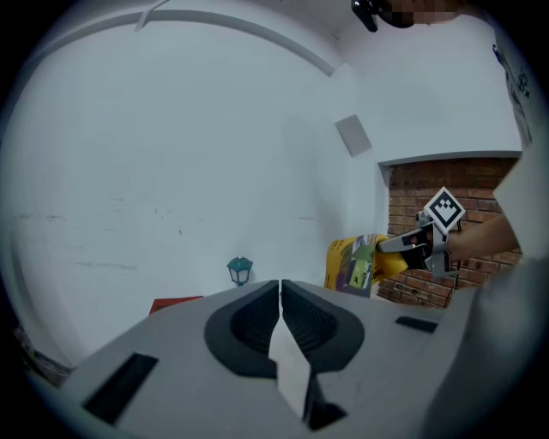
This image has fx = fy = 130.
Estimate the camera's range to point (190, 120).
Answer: around 12.5 inches
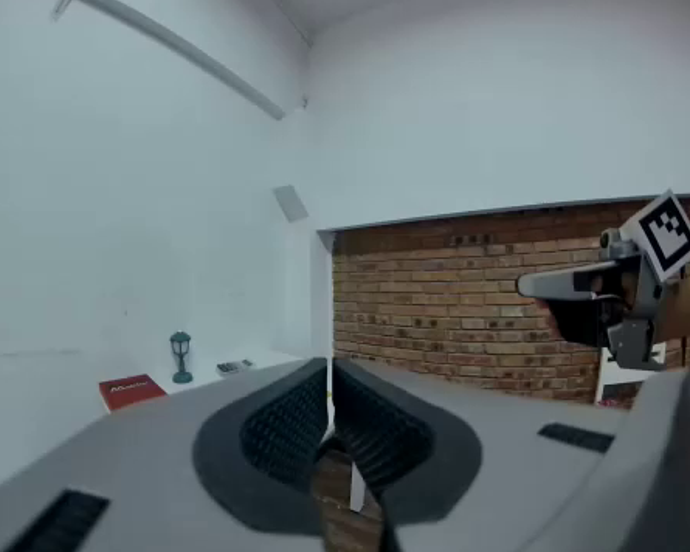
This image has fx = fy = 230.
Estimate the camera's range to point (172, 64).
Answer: around 23.8 inches
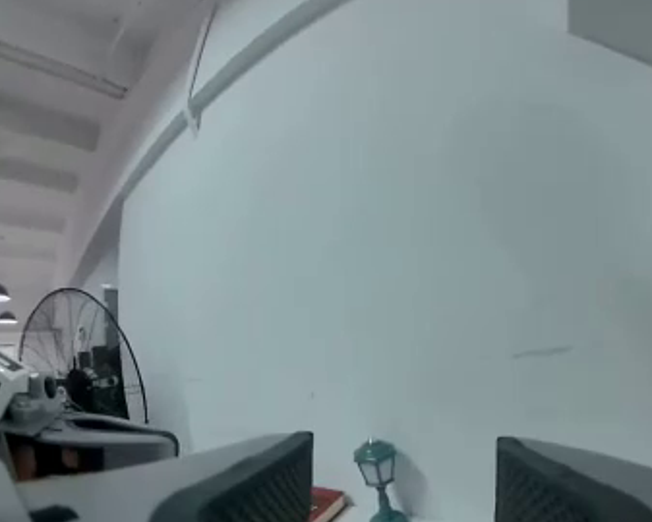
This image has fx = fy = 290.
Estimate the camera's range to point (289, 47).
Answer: around 36.6 inches
